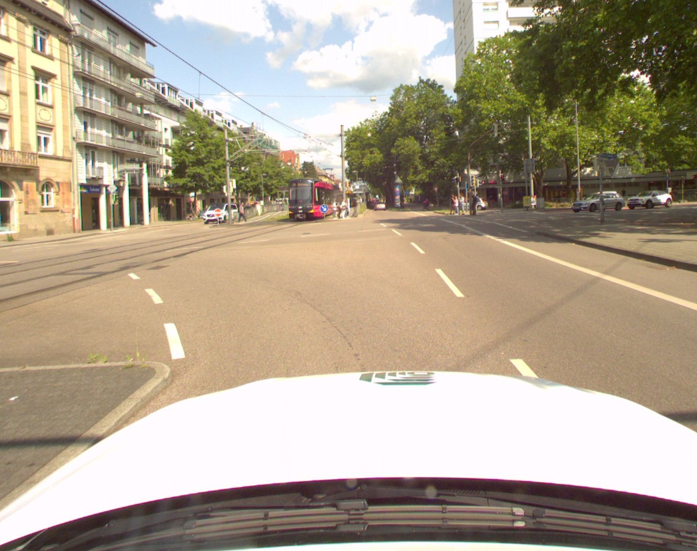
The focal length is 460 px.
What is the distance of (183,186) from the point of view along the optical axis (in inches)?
2357

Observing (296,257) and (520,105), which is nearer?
(296,257)

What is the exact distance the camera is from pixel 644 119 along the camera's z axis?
48324 mm

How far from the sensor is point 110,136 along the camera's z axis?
137 feet

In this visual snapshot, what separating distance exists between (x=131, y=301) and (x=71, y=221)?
33.6 meters

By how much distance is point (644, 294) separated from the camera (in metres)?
7.00

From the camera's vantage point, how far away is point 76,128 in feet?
122

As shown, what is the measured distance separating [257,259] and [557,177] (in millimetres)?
65363

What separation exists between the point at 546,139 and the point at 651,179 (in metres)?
31.8

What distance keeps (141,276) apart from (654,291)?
10.3 meters

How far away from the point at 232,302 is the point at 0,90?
1259 inches

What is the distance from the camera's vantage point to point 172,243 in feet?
66.5

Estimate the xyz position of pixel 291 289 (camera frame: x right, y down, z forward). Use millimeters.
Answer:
(-976, 212, 8536)

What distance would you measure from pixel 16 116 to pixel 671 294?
37295mm

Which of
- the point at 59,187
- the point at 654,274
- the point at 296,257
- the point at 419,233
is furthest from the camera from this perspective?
the point at 59,187

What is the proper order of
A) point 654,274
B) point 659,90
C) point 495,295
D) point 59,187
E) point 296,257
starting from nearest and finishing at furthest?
point 495,295 → point 654,274 → point 296,257 → point 659,90 → point 59,187

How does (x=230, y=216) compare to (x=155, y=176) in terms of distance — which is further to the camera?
(x=155, y=176)

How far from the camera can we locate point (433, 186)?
68.5 m

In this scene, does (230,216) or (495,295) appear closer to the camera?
(495,295)

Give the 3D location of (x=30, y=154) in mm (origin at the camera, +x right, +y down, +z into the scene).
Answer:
(-20804, -8055, 31505)

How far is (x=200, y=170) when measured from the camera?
183ft

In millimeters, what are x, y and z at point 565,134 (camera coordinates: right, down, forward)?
(22136, -13969, 43368)

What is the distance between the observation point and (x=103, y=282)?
10352 millimetres
